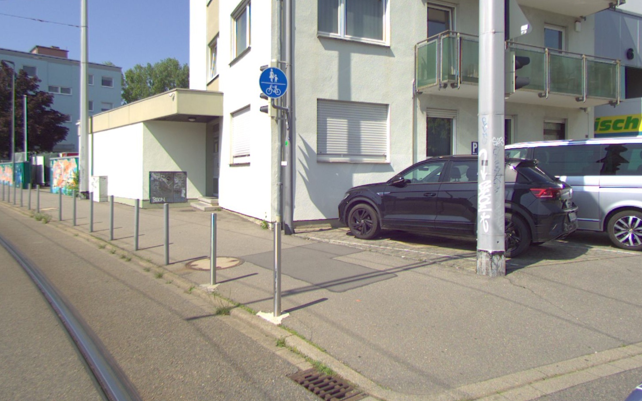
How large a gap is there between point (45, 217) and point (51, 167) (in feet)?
45.7

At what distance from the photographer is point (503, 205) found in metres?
6.94

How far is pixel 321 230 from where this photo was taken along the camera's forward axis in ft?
31.4

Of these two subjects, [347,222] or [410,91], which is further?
[410,91]

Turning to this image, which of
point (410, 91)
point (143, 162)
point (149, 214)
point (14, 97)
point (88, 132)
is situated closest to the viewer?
point (410, 91)

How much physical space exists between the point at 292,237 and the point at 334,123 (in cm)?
300

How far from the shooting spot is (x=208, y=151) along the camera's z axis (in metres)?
15.4

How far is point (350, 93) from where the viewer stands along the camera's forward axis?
10.2 m

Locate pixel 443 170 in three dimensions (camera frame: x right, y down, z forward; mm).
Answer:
(2106, -514, 7666)

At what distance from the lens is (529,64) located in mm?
11016

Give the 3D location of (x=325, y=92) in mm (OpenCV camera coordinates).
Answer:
(95, -2378, 9936)

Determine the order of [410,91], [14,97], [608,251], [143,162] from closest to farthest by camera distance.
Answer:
[608,251]
[410,91]
[143,162]
[14,97]

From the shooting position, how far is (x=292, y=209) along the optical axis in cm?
969

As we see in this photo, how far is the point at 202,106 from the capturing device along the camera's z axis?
12.7m

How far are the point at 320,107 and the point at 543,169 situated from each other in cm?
480

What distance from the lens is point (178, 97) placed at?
1236 centimetres

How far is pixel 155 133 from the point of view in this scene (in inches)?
573

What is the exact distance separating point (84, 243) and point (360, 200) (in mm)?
5713

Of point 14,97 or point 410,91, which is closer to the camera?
point 410,91

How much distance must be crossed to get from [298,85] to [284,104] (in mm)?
682

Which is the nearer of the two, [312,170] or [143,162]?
[312,170]

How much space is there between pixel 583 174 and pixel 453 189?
2854mm

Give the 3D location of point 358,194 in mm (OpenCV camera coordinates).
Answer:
(727, -122, 8584)
